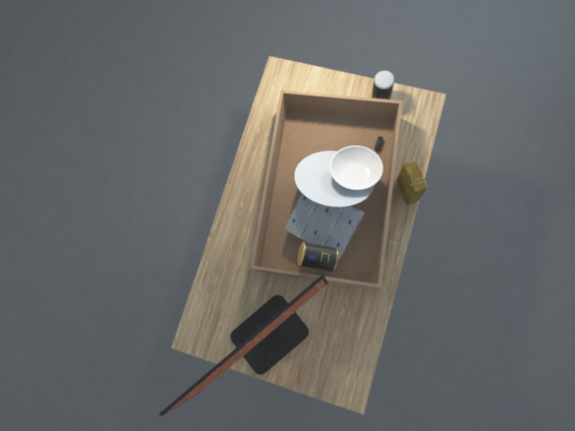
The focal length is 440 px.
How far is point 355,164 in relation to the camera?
145.2 centimetres

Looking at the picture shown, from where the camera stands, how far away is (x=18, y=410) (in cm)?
222.2

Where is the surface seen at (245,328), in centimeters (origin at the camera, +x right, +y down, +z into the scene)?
(-13.7, 36.9, 144.5)

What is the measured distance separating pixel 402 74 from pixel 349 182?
3.924ft

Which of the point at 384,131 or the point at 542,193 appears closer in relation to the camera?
the point at 384,131

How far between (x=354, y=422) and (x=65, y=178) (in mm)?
1966

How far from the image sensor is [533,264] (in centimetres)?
207.8

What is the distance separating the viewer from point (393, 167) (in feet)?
4.535

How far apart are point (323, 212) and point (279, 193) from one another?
0.199 metres

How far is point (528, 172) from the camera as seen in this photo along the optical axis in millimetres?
2166

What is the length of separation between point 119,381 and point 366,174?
1.633 metres

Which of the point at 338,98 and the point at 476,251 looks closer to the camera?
the point at 338,98

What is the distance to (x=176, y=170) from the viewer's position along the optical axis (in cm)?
238.2

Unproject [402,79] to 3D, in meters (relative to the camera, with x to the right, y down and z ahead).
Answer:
(0.604, -0.717, 2.337)

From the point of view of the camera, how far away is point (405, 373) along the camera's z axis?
2048mm

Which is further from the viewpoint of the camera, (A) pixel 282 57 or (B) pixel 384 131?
(A) pixel 282 57

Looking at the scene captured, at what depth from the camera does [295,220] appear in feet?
4.700
